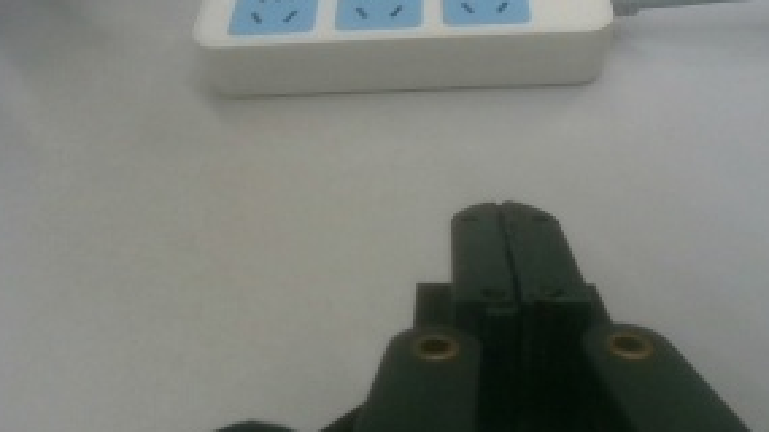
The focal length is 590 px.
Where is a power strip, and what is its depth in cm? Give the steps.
Position in the image: (403, 6)
Endpoints: (194, 23), (610, 5)
Size in the image = √((610 − 194)² + (23 − 5)²) = 416 px
Physical size ≈ 16.6 cm
Depth = focal length × physical size / size in the image = 590 × 16.6 / 416 = 23.5 cm
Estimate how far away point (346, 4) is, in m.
0.24
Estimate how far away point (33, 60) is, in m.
0.27
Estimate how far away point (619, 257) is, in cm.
20.3
